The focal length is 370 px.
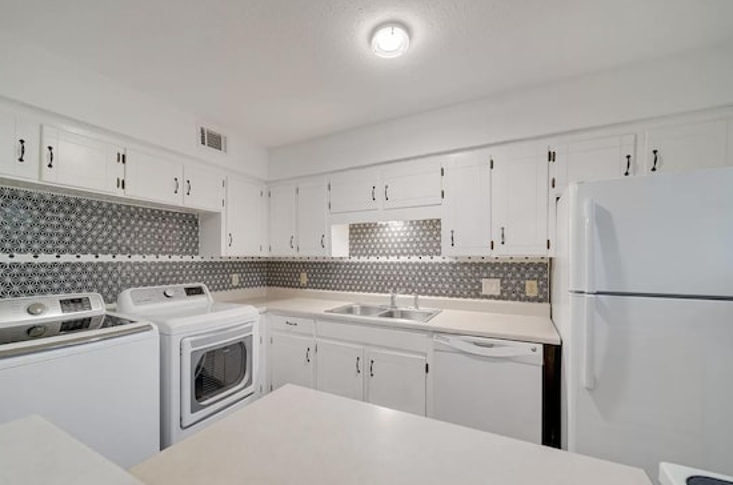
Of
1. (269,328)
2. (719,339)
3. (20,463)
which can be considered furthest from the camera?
(269,328)

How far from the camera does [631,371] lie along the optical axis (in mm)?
1554

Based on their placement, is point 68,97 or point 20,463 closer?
point 20,463

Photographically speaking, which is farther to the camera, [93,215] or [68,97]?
[93,215]

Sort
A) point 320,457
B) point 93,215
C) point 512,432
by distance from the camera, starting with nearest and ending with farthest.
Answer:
point 320,457 < point 512,432 < point 93,215

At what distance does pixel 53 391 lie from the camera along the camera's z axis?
155cm

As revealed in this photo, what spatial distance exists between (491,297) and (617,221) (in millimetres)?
1268

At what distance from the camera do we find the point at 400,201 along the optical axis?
282 cm

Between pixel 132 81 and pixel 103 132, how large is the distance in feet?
1.15

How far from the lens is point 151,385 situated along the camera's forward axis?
6.33 feet

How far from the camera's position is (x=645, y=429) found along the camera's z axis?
1.53 m

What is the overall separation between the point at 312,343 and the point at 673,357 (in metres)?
2.09

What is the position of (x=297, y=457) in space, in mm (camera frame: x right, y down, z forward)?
(-172, 536, 901)

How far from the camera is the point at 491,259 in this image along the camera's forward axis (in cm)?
275

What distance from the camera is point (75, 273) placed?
7.55 feet

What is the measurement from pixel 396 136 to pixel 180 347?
80.0 inches

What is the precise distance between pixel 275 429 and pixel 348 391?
167 cm

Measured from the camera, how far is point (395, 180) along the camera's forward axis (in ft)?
9.34

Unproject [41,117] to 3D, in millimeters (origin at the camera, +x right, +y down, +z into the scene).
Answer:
(-1734, -662, 1954)

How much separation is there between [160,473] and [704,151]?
2.71 meters

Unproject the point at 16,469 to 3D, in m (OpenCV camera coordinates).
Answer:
(-0.65, 0.42, 0.65)

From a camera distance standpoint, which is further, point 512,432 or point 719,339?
point 512,432

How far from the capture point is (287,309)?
2912 mm
